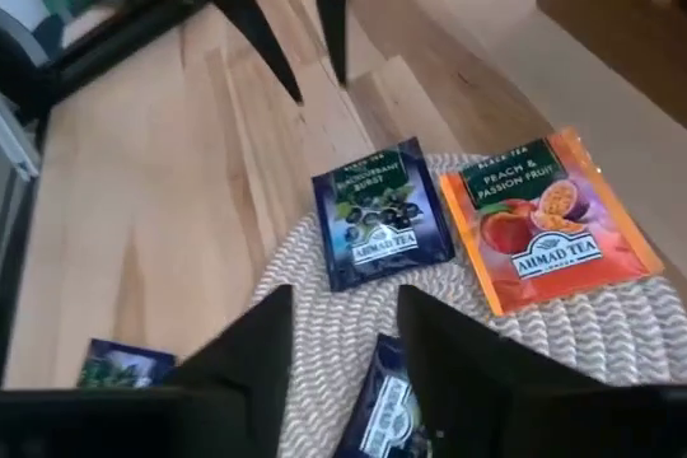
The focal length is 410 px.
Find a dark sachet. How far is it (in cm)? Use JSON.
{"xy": [386, 234], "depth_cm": 21.4}
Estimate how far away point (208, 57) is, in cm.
39.4
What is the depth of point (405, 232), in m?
0.210
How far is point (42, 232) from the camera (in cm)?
37.7
